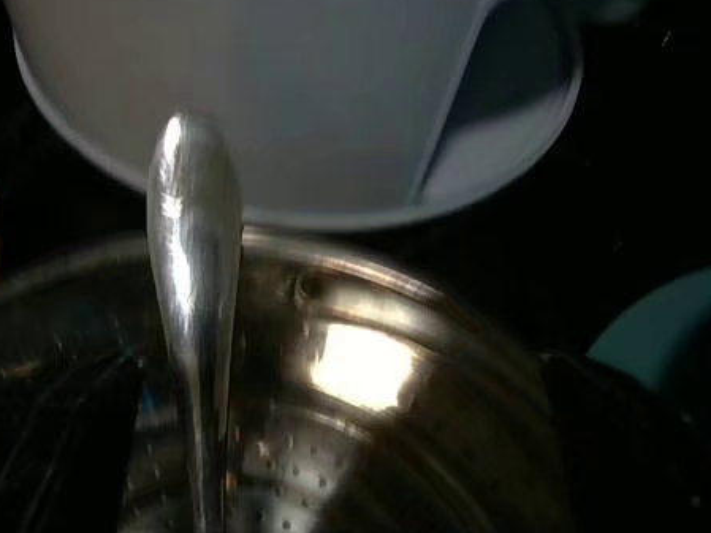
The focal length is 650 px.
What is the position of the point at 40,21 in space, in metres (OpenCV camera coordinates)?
(-0.094, -0.073, 0.187)

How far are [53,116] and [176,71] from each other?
8.2 cm

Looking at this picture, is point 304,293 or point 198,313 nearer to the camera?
point 198,313

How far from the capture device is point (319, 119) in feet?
0.55

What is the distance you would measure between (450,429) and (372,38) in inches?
4.04

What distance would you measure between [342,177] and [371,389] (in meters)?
0.06

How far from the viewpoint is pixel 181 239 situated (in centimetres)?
11.3

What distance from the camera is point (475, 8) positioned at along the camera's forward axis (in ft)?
0.49

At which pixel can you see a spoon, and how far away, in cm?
[193,321], 11.3 cm

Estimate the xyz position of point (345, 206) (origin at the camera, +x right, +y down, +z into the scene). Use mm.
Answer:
(-3, -18, 193)

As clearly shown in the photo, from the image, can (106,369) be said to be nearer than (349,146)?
Yes

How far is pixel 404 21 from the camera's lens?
0.489 feet

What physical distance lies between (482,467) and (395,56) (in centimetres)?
10.8

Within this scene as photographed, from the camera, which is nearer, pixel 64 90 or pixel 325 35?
pixel 325 35

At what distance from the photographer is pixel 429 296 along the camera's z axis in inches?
7.08

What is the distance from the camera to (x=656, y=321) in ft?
0.72

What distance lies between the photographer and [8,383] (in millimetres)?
155

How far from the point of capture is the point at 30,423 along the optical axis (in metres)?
0.08
